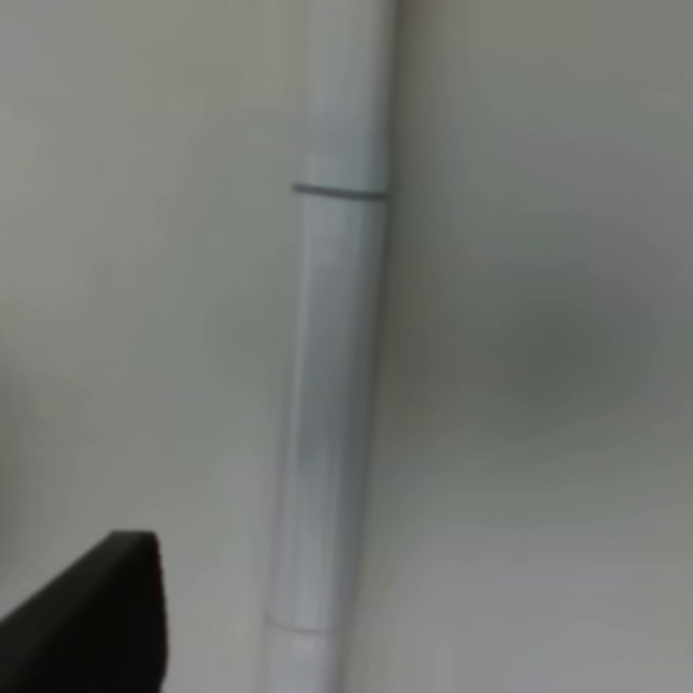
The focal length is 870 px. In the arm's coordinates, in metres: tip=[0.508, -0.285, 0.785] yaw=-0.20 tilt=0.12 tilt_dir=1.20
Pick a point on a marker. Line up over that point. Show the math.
Marker: at (327, 404)
Where the gripper would land: (420, 436)
Error right in the image ≈ -0.017 m
Error up in the image ≈ 0.010 m
Image right, in the arm's axes = (cos(yaw), sin(yaw)) = (cos(-0.20), sin(-0.20)) = (0.980, -0.199)
Image up, in the arm's axes = (-sin(yaw), cos(yaw)) = (0.199, 0.980)
Move = error right × image right + error up × image up = -0.017 × (0.980, -0.199) + 0.010 × (0.199, 0.980) = (-0.015, 0.013) m
Goal = tip + move = (0.508, -0.285) + (-0.015, 0.013) = (0.493, -0.272) m
Distance to move = √((-0.015)² + 0.013²) = 0.01985 m
Lined up before moving (within 0.02 m)? 0.01985 < 0.02, so yes
